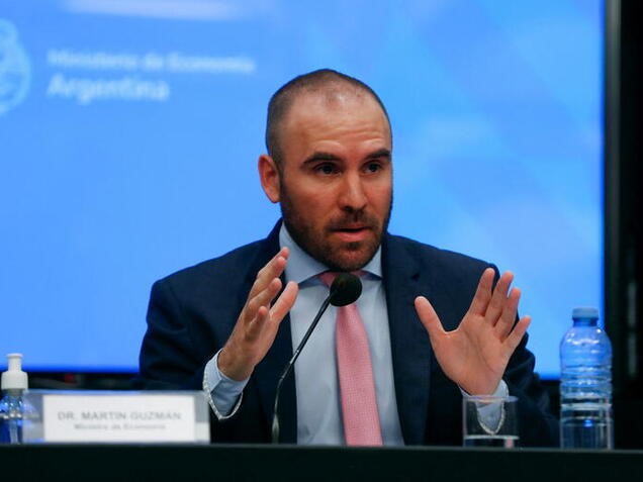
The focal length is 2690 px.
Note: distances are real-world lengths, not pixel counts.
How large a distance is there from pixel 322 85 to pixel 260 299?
131 centimetres

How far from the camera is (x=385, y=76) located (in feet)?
25.4

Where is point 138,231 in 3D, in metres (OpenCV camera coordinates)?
(-0.51, -0.03, 7.56)

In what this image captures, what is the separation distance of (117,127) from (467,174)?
1028 millimetres

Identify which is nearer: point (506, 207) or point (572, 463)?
point (572, 463)

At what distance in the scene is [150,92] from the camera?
754 centimetres

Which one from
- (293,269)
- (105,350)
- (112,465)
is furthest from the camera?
(105,350)

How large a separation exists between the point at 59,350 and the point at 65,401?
3.63 meters

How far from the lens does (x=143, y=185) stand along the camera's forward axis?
7583 millimetres

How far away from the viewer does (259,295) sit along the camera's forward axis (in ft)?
16.8

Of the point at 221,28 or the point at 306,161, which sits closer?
the point at 306,161

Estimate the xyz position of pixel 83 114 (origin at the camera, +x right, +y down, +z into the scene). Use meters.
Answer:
(-0.66, -0.35, 7.51)

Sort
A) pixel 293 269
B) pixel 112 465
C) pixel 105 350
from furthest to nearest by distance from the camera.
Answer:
pixel 105 350 > pixel 293 269 > pixel 112 465

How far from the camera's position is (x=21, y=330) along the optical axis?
745cm

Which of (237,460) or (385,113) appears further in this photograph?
(385,113)

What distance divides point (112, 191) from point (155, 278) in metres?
0.27

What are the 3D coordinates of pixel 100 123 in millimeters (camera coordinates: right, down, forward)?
(-617, -328, 7523)

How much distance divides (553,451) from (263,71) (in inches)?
164

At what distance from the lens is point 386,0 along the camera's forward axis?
781cm

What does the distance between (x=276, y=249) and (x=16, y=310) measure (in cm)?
129

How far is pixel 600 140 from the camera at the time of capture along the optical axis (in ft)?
26.3

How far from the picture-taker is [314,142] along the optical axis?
6.18m

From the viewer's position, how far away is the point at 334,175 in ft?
20.2
